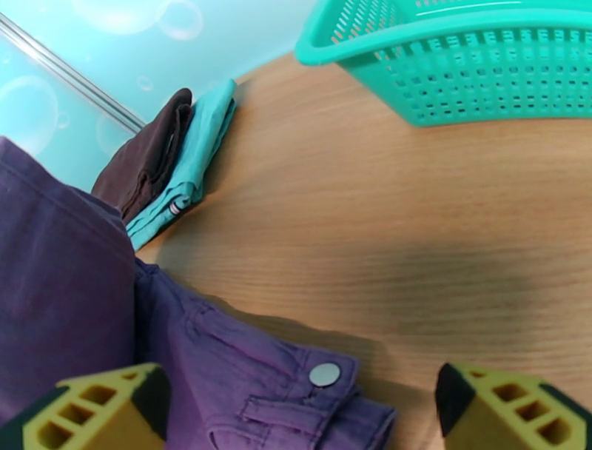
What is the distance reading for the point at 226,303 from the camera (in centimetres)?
25.8

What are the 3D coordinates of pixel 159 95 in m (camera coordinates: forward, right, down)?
(0.622, -0.342, -0.326)

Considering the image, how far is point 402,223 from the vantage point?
0.20 metres

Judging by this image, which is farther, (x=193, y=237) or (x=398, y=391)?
(x=193, y=237)

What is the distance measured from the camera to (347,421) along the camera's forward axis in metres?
0.13

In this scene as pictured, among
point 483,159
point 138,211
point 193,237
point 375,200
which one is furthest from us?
point 138,211

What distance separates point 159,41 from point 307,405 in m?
0.64

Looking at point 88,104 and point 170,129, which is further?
point 88,104

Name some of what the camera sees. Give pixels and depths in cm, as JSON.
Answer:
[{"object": "button", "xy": [324, 374], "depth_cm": 15.0}]

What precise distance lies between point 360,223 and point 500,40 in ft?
0.51

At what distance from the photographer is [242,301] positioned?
0.816 ft

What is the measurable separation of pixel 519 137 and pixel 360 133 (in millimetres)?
135

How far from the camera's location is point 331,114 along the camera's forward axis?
0.29m

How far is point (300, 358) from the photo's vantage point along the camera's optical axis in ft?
0.54

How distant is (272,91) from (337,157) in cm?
18.8

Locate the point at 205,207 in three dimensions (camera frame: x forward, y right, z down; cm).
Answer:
(34.5, -11.3, -2.9)

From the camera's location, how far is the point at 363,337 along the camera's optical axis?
0.18 metres

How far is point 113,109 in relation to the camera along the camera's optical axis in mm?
665
